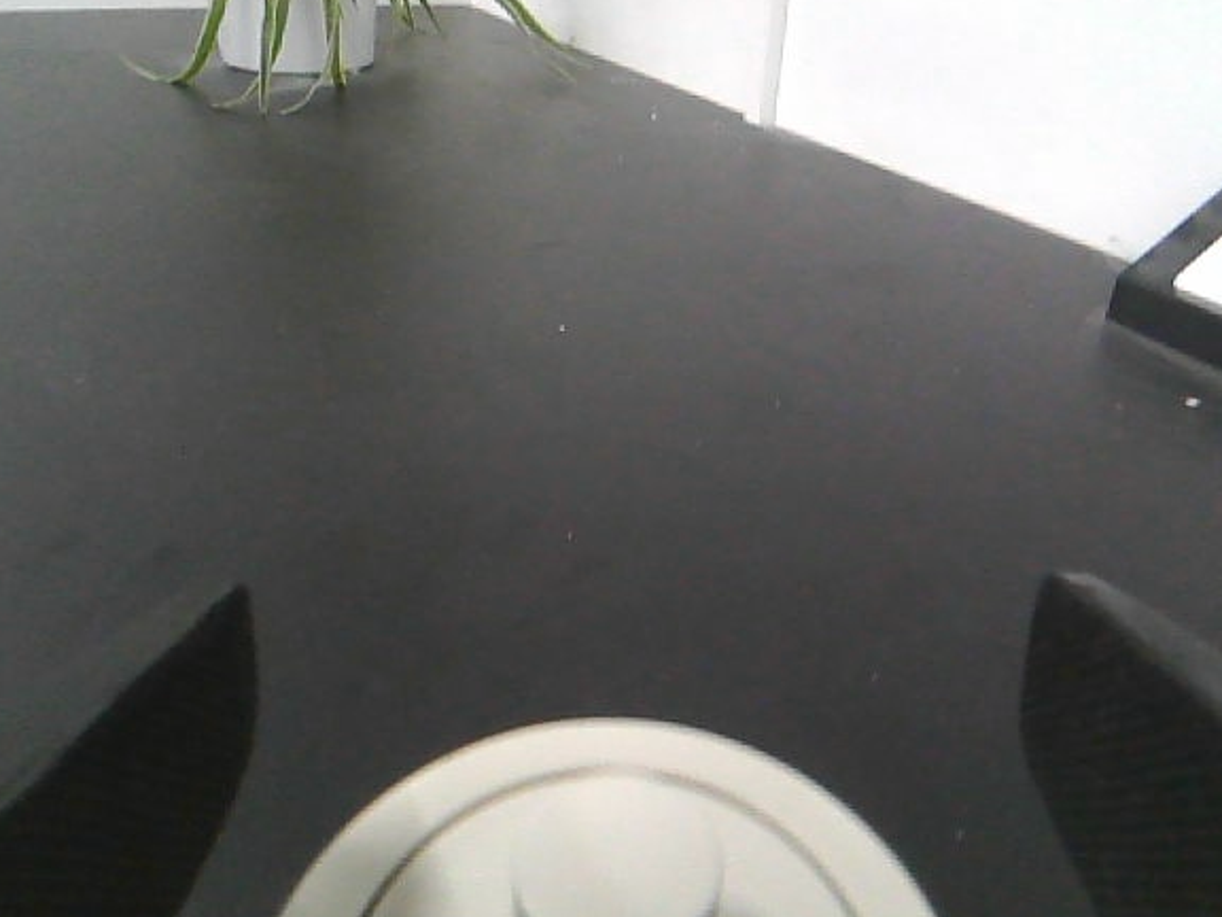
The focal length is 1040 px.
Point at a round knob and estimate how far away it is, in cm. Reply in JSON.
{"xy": [618, 852], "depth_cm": 13.4}
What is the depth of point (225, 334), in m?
0.46
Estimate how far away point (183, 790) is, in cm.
10.0
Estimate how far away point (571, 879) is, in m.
0.13
